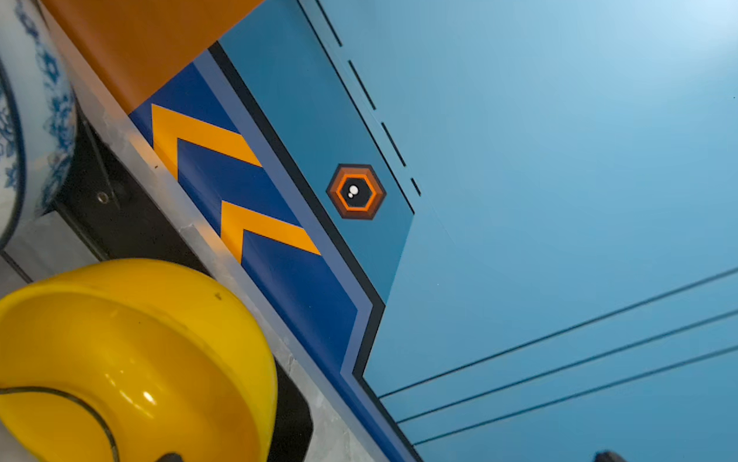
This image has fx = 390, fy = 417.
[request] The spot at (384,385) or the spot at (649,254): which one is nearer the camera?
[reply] spot at (649,254)
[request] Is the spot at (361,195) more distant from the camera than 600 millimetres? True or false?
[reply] false
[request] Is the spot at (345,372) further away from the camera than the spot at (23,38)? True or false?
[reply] true
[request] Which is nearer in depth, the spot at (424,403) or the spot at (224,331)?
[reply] spot at (224,331)
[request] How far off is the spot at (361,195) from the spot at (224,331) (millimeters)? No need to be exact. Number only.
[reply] 187
